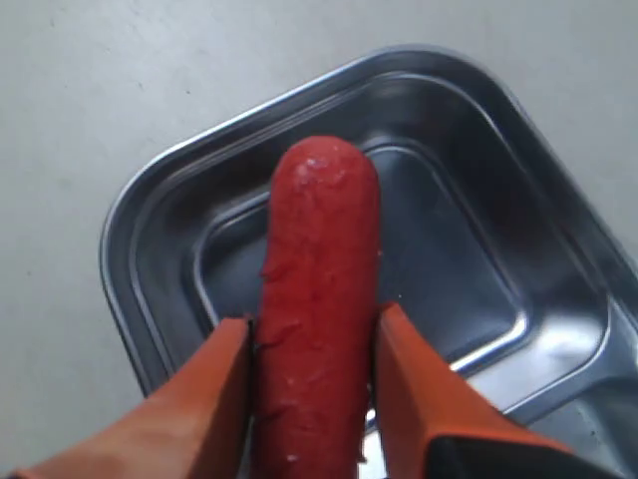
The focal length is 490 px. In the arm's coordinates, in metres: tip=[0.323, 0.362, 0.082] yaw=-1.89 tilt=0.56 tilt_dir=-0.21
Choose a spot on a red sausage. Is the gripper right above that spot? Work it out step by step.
Red sausage: at (317, 300)
Where the gripper would land: (326, 336)
Offset right in the picture: about 0.002 m
Offset up in the picture: about 0.011 m
Picture right, in the arm's axes = (cos(yaw), sin(yaw)) = (cos(-1.89), sin(-1.89)) = (-0.314, -0.949)
Picture up, in the arm's axes = (-sin(yaw), cos(yaw)) = (0.949, -0.314)
Move = offset right * picture right + offset up * picture up = 0.002 * (-0.314, -0.949) + 0.011 * (0.949, -0.314) = (0.010, -0.005) m
Target = tip + move = (0.323, 0.362) + (0.010, -0.005) = (0.333, 0.357) m
Length of the move = sqrt(0.010^2 + (-0.005)^2) = 0.011 m
Lined up (within 0.02 m)? 0.011 < 0.02, so yes
